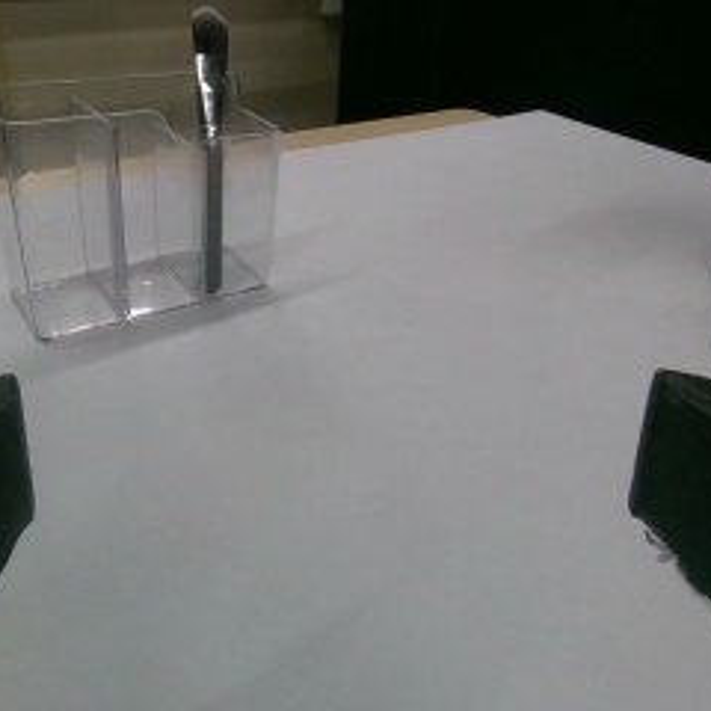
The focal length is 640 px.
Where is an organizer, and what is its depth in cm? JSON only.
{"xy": [99, 185], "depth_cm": 27.0}
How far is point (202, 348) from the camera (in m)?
0.304
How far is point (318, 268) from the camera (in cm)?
37.6
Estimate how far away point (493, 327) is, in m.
0.334
